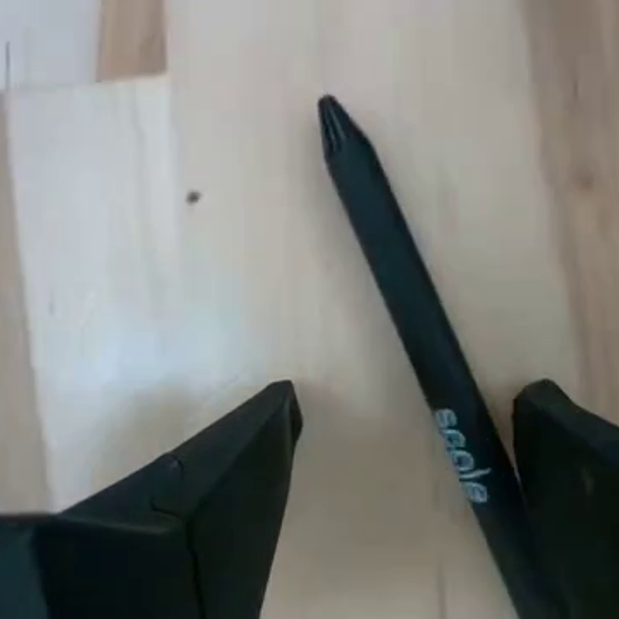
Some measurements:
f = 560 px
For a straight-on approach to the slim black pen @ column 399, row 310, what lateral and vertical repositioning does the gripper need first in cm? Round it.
left 0 and up 3
